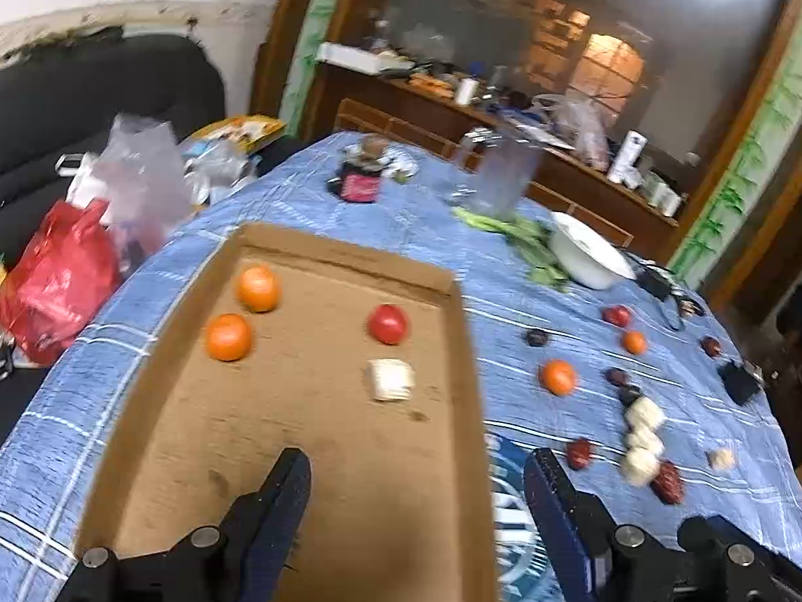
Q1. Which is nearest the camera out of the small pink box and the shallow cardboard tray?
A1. shallow cardboard tray

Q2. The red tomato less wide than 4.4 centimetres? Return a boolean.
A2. True

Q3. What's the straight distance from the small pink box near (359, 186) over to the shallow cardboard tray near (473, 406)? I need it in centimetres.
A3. 33.4

